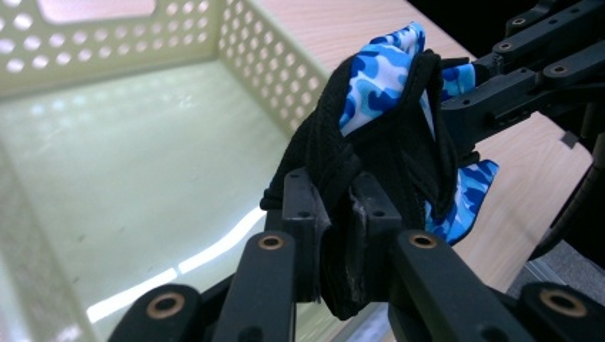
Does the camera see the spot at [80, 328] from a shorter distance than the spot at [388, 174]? No
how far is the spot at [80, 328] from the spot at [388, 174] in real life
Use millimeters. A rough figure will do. 180
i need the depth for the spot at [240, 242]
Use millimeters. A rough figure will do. 221
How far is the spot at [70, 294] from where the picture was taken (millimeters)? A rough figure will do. 171
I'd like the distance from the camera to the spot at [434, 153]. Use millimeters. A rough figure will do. 111
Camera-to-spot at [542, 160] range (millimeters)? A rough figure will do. 427
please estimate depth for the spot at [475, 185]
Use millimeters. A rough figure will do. 126
